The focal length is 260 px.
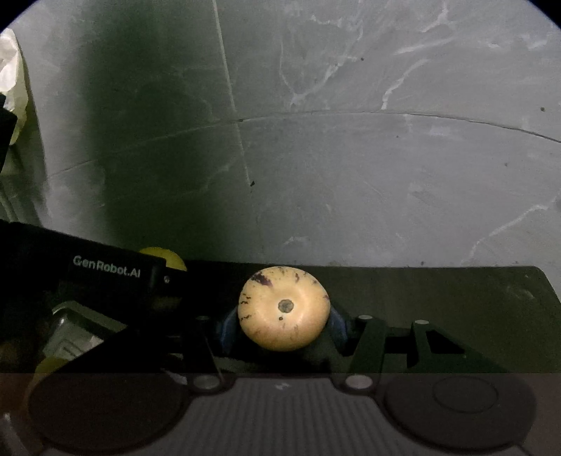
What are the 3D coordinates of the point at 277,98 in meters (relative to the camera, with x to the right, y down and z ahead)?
(-0.007, -0.096, 0.148)

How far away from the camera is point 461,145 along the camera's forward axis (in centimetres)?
14.1

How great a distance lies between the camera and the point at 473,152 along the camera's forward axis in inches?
5.57

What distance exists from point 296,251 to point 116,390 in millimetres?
196

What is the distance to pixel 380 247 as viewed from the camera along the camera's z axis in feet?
0.694

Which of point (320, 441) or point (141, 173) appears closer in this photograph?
point (320, 441)

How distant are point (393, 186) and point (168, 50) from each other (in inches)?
7.71

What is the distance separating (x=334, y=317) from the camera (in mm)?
116

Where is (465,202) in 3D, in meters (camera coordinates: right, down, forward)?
(0.143, -0.033, 0.168)

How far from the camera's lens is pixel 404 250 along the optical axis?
0.209 meters

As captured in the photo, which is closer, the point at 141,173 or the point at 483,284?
the point at 483,284

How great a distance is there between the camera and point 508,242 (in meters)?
0.179

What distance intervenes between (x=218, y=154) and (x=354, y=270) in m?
0.143

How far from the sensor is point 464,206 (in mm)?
170

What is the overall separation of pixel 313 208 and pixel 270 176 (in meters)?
0.042

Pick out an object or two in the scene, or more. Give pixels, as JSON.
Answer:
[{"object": "mango", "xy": [172, 260]}]

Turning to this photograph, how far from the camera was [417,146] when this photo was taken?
0.495 ft

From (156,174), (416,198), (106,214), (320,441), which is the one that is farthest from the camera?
(106,214)
